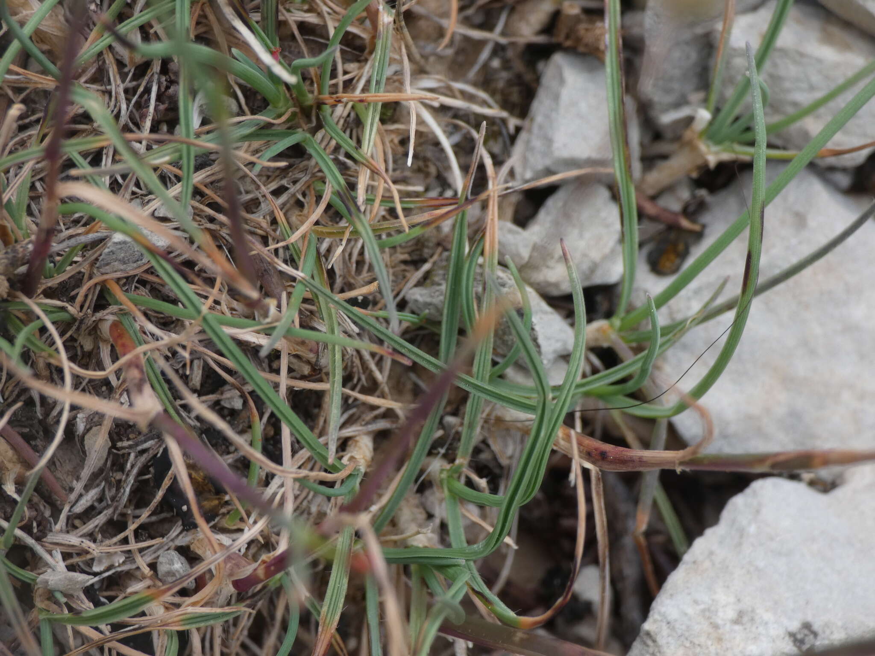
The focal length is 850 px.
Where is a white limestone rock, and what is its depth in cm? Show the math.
Position in the image: (571, 121)
Edge pixels: (554, 173), (591, 56)
Size in the image = sqrt((591 - 554)^2 + (173 - 56)^2) = 123 px
Real size: about 1.9 cm
Distance from the camera = focal length * real size / size in the image = 850 * 1.9 / 123 = 13.1 cm
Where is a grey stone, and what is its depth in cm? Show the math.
Position in the image: (505, 339)
Edge pixels: (415, 287), (573, 341)
Size in the image = sqrt((573 - 415)^2 + (341 - 287)^2) = 167 px
Real size: about 2.4 cm
Distance from the camera = focal length * real size / size in the image = 850 * 2.4 / 167 = 12.2 cm
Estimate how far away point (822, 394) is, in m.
0.13
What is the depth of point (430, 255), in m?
0.13
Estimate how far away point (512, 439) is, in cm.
12.4
